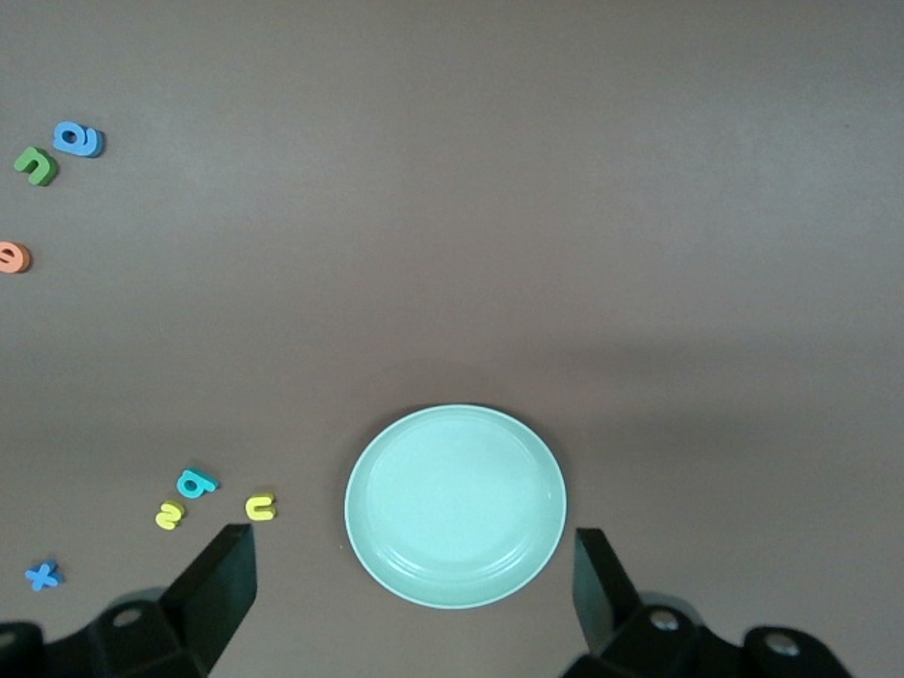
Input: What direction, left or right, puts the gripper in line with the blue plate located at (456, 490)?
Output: Right.
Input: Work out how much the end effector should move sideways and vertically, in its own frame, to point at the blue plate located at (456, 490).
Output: Right 1.5 cm / down 11.8 cm.
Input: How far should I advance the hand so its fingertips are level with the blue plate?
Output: Roughly 33.2 cm.
